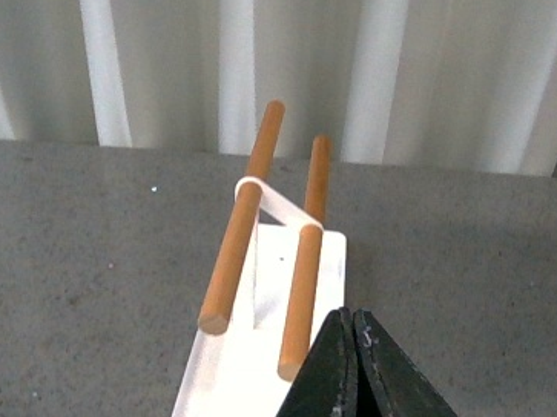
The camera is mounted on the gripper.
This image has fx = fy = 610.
The nearer to the camera, of the spot at 106,68 and the spot at 410,374, is the spot at 410,374.
As far as I can tell, the spot at 22,72 is 68.3 centimeters from the camera.
Comparing the spot at 86,338 and the spot at 62,109, the more distant object is the spot at 62,109.
The depth of the spot at 398,132 is 67.8 centimeters.
Seen from the camera, the spot at 39,0 lies at a depth of 64.9 centimeters.
